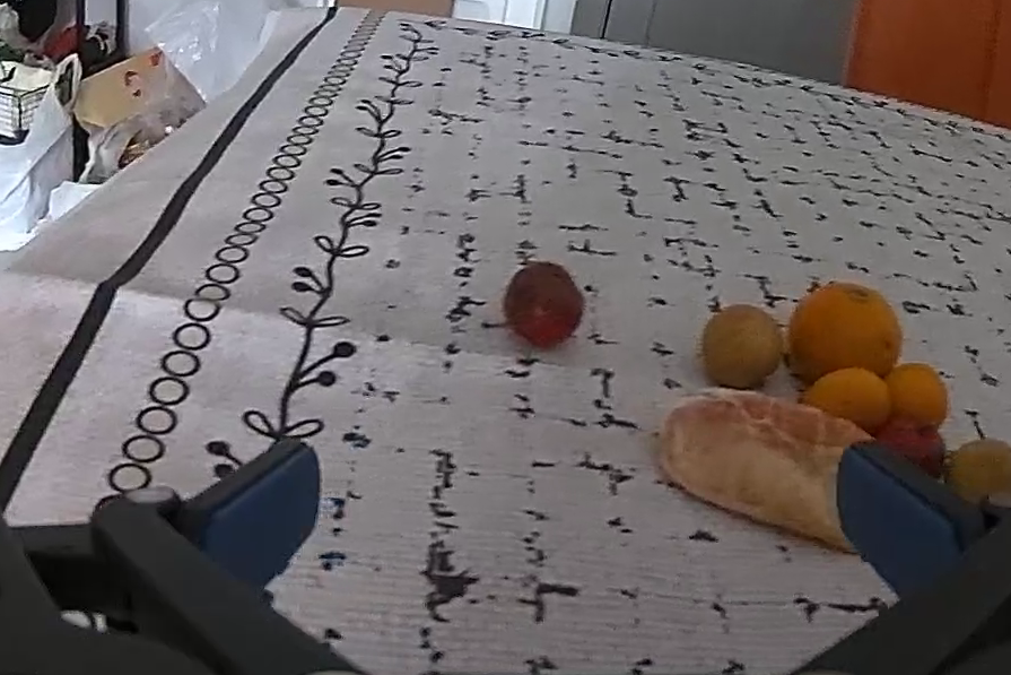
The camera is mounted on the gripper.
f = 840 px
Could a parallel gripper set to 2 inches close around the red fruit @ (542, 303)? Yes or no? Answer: Yes.
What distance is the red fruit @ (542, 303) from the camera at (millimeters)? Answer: The depth is 246 millimeters.
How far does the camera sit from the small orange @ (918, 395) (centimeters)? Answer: Somewhere near 24.2 centimeters.
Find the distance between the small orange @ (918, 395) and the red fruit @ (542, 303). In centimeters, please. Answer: Close to 11.9 centimeters.
